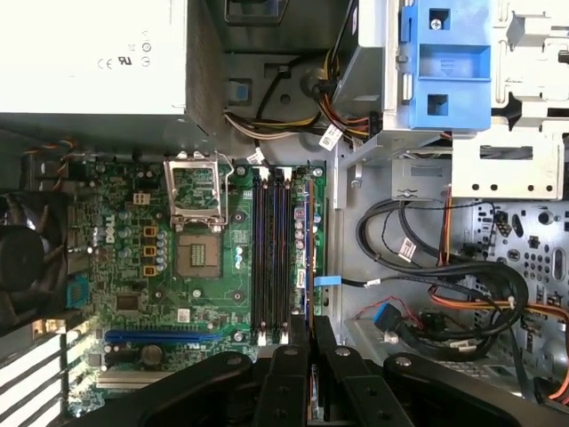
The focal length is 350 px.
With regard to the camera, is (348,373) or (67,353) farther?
(67,353)

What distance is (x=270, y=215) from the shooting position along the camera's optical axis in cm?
32.5

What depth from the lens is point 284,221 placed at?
32.5 cm

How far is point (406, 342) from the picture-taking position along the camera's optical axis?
273mm

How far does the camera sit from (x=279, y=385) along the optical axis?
3.52 inches

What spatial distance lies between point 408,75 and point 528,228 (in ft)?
0.578

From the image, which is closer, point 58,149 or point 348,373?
point 348,373

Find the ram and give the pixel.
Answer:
[309,242]

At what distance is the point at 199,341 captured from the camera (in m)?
0.325

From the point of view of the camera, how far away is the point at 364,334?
30.5 centimetres

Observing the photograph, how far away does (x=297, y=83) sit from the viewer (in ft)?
1.110

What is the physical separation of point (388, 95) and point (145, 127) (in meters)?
0.146

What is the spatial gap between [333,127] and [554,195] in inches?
6.51

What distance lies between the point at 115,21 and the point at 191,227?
184 millimetres

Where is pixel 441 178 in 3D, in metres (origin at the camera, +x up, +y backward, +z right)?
(0.032, -0.289, 0.129)

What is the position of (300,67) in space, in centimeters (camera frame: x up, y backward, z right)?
(14.5, -33.8, 1.5)

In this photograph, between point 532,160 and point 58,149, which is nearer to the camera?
point 532,160

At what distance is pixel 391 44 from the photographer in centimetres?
18.0
